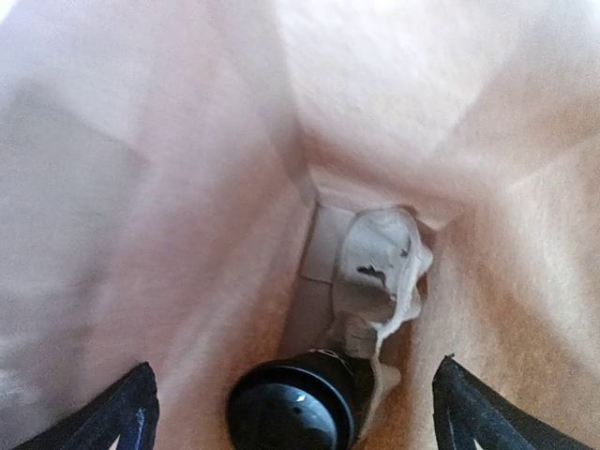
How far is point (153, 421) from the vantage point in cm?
8.6

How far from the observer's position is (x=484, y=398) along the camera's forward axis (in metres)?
0.065

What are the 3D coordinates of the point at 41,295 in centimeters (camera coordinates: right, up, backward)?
(-5.8, -1.7, -5.8)

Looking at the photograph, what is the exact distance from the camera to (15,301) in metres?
0.051

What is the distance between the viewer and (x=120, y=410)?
0.069m

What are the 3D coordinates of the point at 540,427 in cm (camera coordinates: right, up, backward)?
(5.8, -4.8, -4.9)

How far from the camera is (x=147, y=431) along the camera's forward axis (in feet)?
0.267

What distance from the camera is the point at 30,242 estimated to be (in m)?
0.055

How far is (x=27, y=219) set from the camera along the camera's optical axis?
0.175ft

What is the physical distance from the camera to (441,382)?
8.9 centimetres

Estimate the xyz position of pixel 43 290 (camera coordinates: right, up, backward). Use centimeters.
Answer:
(-5.8, -1.6, -5.9)

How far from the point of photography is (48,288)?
60 millimetres
